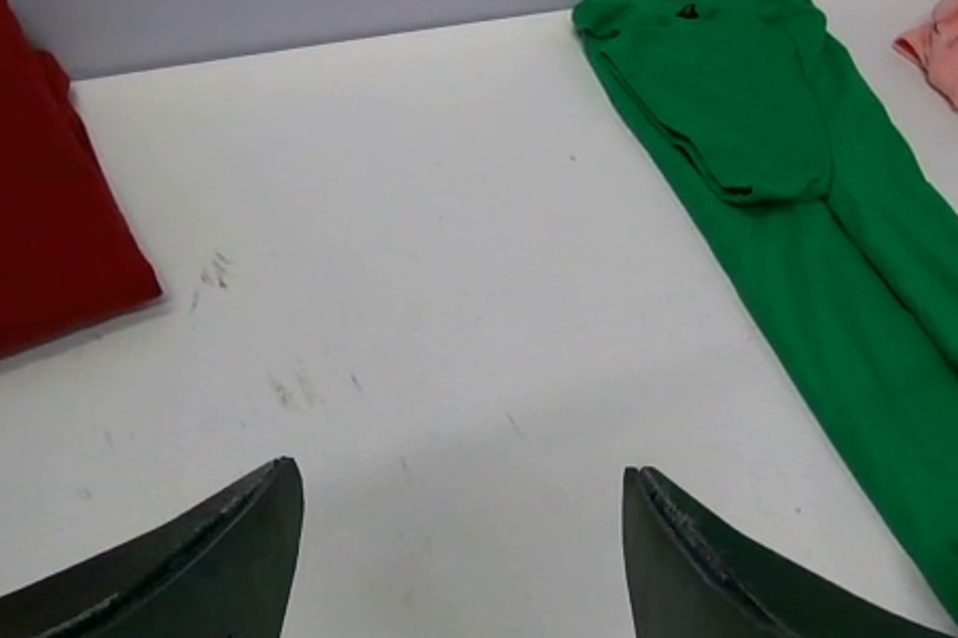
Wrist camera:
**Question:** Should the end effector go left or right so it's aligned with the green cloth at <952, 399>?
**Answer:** Right

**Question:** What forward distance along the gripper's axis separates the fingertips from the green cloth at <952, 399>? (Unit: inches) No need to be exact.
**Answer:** About 9 inches

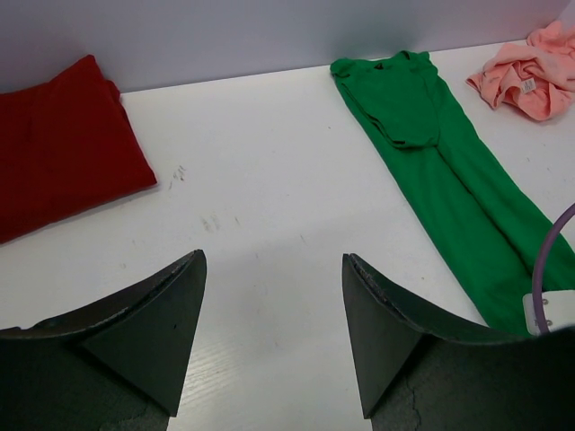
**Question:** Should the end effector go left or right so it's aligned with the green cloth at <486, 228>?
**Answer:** Right

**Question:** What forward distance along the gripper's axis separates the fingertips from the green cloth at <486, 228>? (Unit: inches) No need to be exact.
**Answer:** About 9 inches

